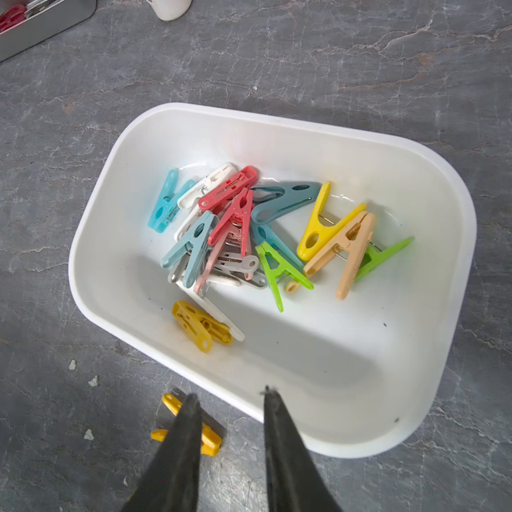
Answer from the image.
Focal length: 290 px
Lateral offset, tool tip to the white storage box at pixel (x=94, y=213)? Left 10.4 cm.
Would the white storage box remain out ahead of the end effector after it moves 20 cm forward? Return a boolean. False
